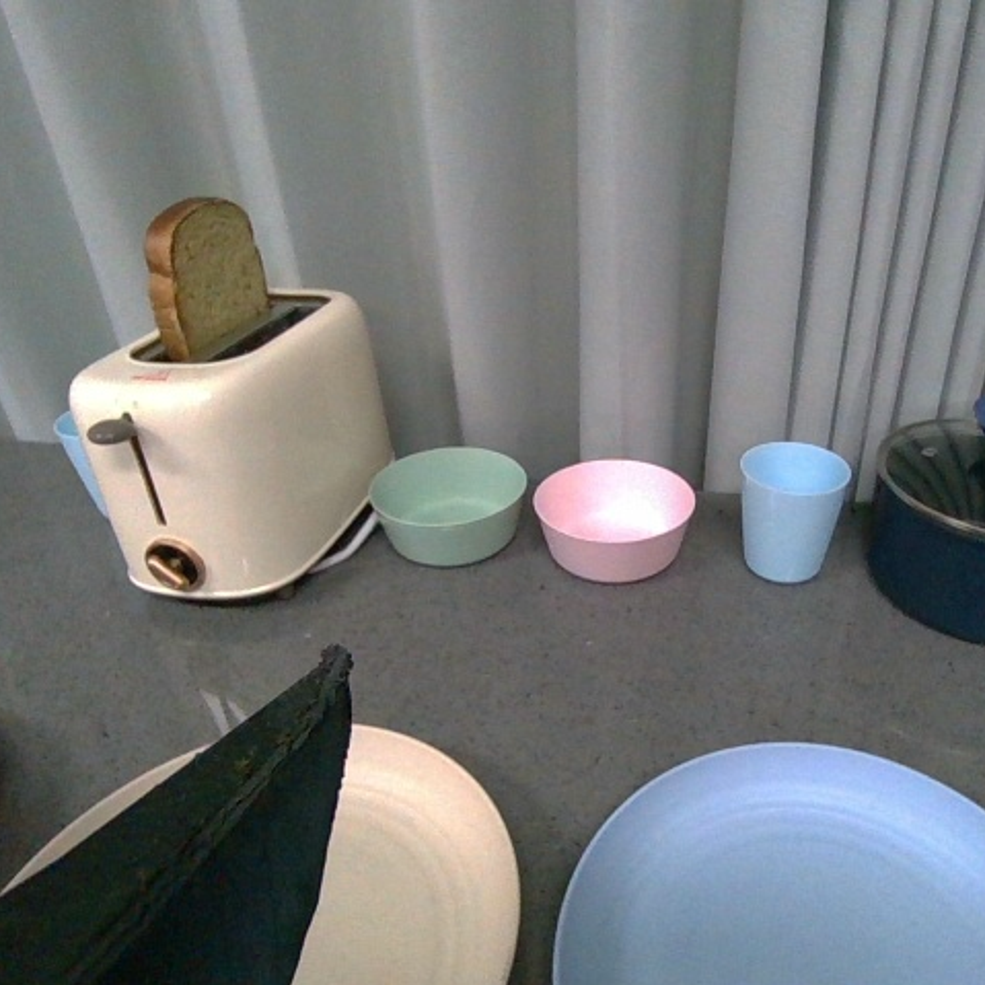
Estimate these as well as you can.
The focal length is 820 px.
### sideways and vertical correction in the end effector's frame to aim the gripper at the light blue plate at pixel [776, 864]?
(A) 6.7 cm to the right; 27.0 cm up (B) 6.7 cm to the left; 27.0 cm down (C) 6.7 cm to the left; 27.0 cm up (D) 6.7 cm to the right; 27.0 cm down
(D)

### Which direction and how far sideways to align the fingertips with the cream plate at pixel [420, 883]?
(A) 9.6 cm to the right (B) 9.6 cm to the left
(B)

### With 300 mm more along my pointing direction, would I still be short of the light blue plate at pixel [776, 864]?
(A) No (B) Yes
(A)

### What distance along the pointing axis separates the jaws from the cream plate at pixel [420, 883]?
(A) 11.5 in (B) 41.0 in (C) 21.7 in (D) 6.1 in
(D)

